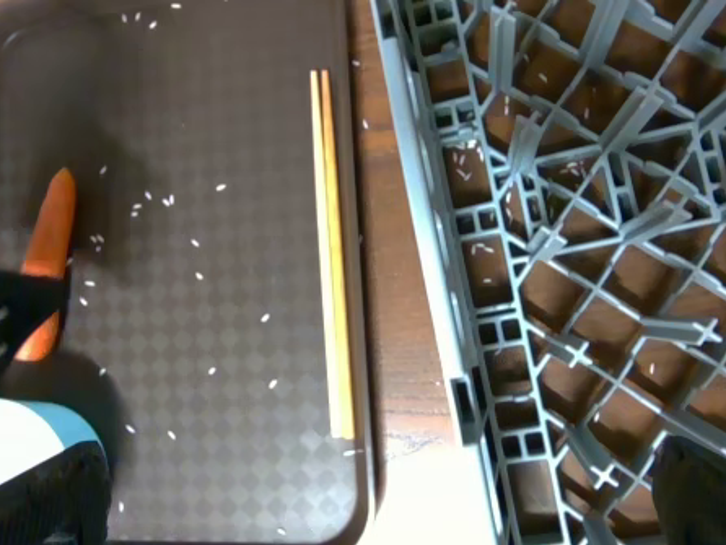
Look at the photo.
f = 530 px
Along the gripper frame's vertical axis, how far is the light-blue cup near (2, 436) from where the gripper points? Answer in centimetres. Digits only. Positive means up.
-15.4

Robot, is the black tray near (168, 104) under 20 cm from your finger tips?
No

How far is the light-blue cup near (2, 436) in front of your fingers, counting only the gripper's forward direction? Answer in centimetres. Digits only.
19.3

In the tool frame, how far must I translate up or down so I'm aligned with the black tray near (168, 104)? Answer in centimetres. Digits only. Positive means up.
3.6

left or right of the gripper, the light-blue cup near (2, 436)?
left

